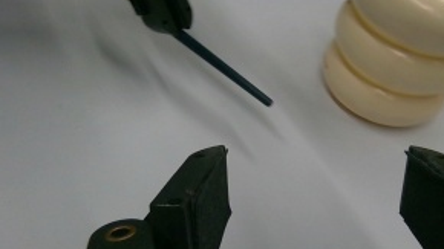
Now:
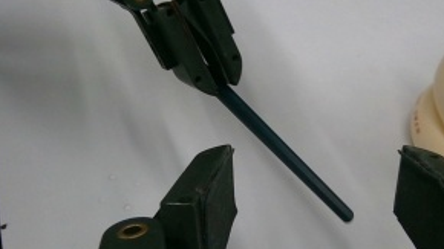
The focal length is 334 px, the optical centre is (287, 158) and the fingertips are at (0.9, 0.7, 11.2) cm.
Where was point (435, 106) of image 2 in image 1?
[338, 47]
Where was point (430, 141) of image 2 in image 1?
[337, 75]
